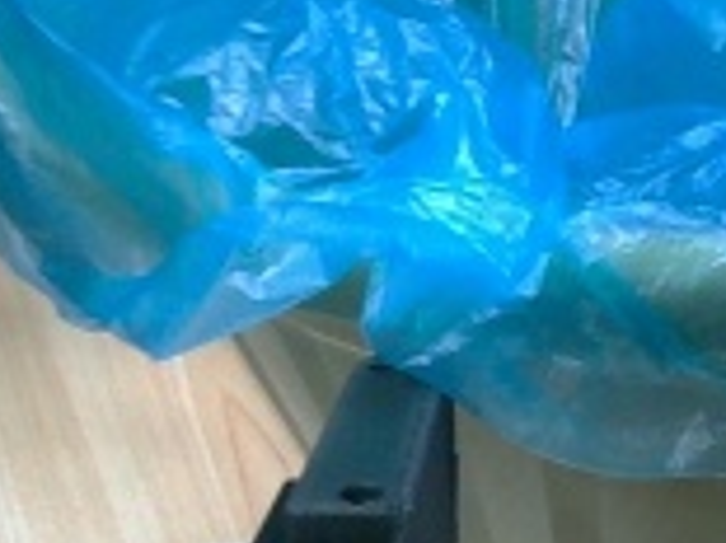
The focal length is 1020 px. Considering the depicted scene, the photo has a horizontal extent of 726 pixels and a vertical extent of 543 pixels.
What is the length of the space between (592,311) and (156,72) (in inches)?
2.26

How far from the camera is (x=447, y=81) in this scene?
0.12 m

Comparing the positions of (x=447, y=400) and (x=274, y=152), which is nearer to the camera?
(x=447, y=400)

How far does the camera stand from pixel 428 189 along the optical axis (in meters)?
0.11

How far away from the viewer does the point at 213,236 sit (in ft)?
0.36

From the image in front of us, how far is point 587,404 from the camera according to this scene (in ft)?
0.35

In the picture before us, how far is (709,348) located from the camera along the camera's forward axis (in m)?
0.10

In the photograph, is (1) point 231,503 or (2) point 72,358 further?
(2) point 72,358

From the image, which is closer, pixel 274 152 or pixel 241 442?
pixel 274 152

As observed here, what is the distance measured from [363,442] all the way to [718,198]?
49mm

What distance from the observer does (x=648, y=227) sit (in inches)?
3.85

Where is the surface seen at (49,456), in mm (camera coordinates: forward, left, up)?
(349, 102, -62)

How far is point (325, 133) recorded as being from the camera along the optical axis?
119 millimetres

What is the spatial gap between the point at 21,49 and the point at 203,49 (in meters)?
0.02

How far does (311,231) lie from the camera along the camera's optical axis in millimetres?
104

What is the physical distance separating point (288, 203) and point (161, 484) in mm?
241

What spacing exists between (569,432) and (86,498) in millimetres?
249

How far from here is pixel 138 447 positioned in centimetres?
34.4

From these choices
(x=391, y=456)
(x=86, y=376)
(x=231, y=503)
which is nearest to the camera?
(x=391, y=456)

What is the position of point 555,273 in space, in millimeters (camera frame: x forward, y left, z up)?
(95, -18, 0)

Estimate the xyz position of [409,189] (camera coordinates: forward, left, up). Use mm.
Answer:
(109, -5, 8)

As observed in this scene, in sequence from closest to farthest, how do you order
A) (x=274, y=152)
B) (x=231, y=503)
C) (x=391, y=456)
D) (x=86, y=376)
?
(x=391, y=456), (x=274, y=152), (x=231, y=503), (x=86, y=376)
